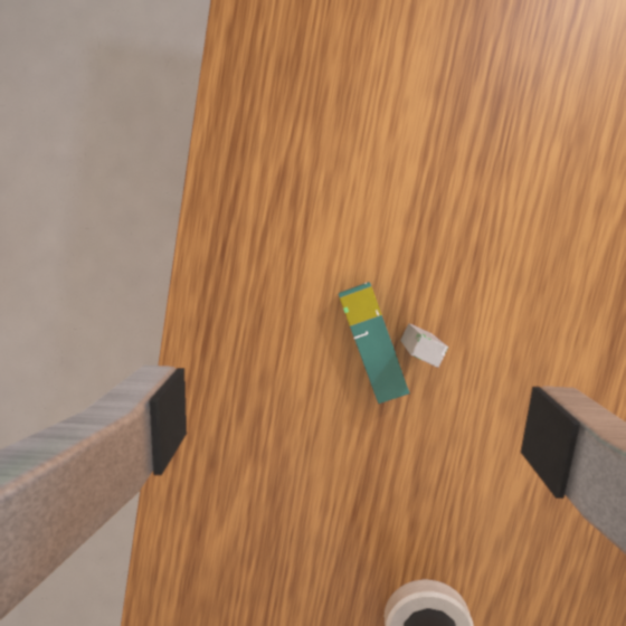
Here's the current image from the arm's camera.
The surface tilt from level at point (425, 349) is 0 degrees.
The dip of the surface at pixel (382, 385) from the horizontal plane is 0 degrees.
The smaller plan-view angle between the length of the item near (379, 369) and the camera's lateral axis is 70 degrees.
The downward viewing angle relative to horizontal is 82 degrees.
